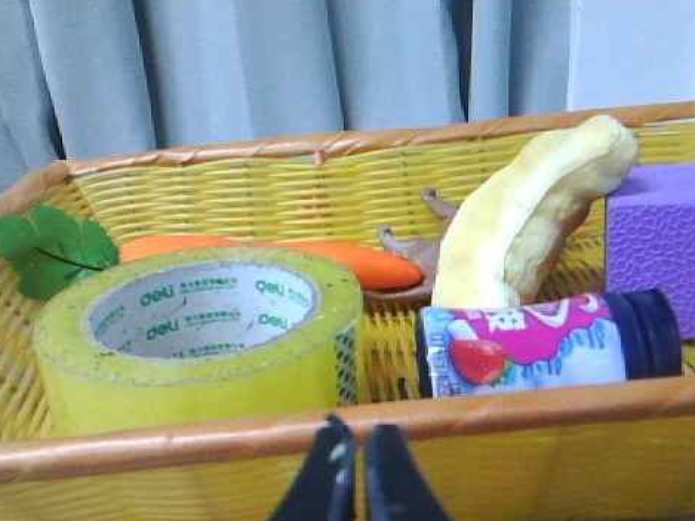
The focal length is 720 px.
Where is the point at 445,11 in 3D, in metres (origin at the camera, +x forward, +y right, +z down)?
(0.590, 0.079, -0.200)

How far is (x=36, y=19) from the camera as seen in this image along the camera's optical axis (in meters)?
0.574

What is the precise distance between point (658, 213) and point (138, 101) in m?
0.456

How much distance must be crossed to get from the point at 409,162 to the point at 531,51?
25.2 cm

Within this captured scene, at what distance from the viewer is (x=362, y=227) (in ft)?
1.361

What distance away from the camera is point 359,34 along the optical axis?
0.606 meters

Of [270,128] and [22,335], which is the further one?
[270,128]

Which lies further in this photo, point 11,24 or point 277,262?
point 11,24

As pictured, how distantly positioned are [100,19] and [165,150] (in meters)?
0.221

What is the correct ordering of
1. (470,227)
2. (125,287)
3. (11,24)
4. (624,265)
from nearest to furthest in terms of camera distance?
(125,287), (624,265), (470,227), (11,24)

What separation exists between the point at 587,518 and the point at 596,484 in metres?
0.026

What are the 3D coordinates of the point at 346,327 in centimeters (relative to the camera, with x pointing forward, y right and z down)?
(23.1, 0.0, 2.2)

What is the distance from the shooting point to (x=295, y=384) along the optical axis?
0.214m

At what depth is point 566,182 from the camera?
0.299 metres

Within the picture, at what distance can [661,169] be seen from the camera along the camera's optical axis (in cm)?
32.7

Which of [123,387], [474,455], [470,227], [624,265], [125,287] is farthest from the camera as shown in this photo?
[470,227]

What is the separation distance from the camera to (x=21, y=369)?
11.60 inches

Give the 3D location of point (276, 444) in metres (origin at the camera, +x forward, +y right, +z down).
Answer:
(0.160, -0.016, 0.041)

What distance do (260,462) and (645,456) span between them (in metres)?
0.093

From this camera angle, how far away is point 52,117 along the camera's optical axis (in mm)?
615

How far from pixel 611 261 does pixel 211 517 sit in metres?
0.192

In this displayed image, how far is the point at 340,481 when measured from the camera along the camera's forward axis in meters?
0.092

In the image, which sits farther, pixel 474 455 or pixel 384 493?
pixel 474 455
